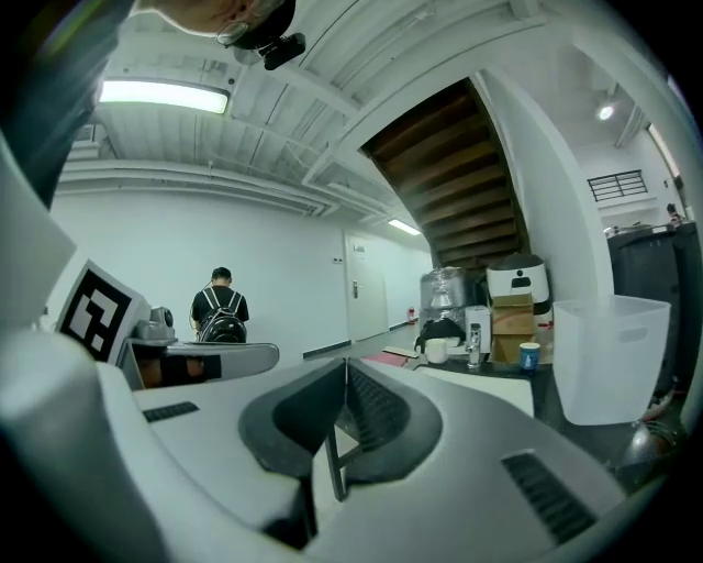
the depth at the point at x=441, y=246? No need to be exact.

2.3 meters

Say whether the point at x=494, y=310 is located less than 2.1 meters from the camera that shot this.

yes

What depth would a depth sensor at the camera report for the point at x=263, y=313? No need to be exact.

1.9 meters

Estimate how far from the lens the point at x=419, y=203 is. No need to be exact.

1.9 meters

